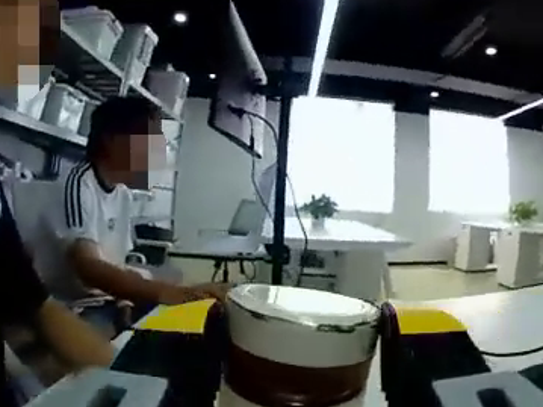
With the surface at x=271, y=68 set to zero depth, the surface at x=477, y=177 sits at 0.7 metres.
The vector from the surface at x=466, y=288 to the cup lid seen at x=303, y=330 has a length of 3.9 metres.
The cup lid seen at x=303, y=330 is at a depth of 0.1 metres.
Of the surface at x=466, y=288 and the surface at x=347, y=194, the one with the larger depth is the surface at x=347, y=194.
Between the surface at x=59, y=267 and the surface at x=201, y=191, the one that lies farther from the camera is the surface at x=201, y=191.
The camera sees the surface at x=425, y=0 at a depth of 2.4 metres.
